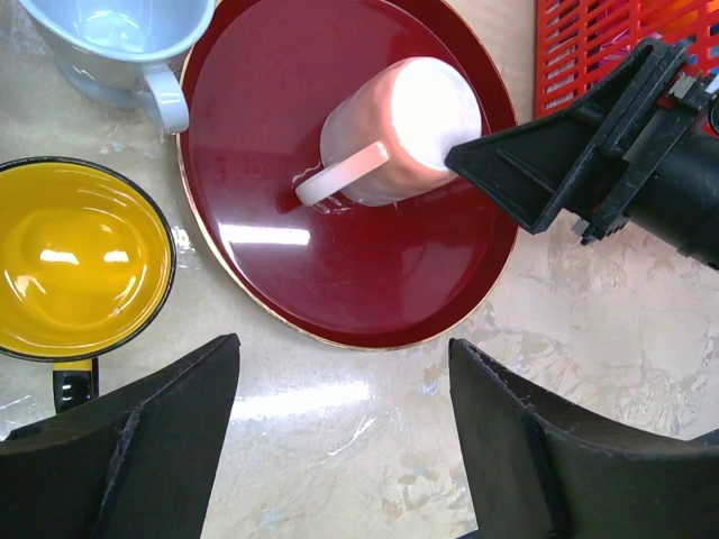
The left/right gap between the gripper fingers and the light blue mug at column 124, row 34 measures 132 mm left.
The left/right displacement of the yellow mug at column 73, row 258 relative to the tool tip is 159 mm left.
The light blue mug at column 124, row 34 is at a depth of 252 mm.
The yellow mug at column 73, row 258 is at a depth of 249 mm.
